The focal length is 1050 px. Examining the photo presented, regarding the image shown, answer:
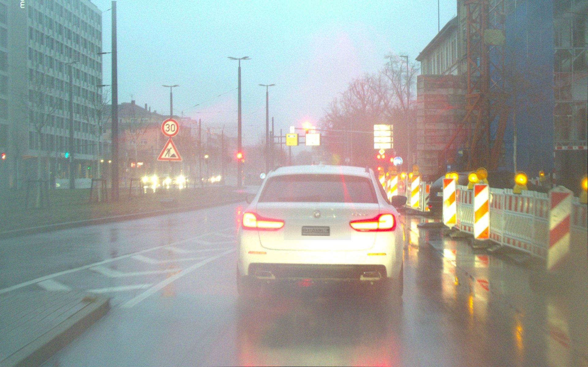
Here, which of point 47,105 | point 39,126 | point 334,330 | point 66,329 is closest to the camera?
point 66,329

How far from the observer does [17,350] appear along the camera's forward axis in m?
7.49

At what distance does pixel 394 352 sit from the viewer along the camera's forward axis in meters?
10.2

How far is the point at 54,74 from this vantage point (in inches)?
1432

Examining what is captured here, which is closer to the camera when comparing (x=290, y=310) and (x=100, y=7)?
(x=290, y=310)

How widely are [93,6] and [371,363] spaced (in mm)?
24965

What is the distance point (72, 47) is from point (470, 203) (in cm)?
1534

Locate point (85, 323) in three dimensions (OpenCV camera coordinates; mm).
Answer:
(-1768, 1224, 8987)

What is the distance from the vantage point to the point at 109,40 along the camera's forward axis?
33289 mm

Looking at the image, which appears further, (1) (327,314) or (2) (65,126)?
(2) (65,126)

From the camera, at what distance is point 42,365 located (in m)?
7.43

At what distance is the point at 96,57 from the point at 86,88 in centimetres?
103

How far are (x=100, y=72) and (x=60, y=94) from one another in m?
1.45

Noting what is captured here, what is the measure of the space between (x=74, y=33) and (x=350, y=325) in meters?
24.7

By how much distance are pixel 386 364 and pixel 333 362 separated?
52cm

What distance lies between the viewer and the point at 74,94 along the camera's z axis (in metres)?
33.3

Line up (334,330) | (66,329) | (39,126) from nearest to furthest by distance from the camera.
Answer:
(66,329)
(334,330)
(39,126)

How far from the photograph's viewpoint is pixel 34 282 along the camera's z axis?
12527mm

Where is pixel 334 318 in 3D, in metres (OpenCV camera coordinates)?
(0.42, 1.36, 10.28)

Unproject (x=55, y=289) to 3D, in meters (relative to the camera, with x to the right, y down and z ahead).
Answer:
(-2.48, 1.14, 10.99)

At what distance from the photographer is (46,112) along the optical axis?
36.4 m

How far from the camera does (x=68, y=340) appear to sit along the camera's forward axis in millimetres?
8189

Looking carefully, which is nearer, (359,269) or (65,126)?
(359,269)
